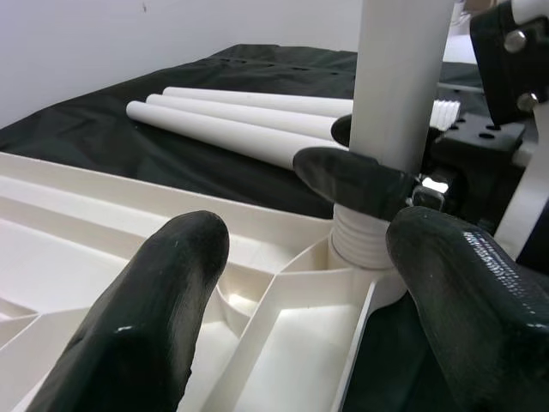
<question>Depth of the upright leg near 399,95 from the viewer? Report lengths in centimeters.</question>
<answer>13.6 cm</answer>
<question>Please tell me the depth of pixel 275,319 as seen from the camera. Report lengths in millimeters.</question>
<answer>193 mm</answer>
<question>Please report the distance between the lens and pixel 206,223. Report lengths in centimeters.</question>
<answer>9.3 cm</answer>
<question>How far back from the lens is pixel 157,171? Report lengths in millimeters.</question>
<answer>358 mm</answer>
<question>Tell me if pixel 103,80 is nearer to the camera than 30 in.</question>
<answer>yep</answer>
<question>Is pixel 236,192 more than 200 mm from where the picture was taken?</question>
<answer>yep</answer>
